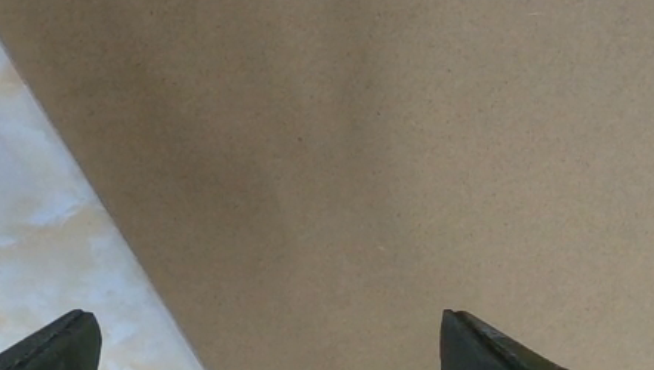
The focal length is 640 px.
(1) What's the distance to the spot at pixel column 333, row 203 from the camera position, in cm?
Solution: About 21.0 cm
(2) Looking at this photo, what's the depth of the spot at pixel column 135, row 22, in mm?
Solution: About 184 mm
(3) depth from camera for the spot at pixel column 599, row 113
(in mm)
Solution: About 210 mm
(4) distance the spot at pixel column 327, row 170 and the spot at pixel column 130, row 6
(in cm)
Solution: About 7.6 cm
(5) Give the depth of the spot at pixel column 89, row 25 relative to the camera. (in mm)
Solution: About 182 mm
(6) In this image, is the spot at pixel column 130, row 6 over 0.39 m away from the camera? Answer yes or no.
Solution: No
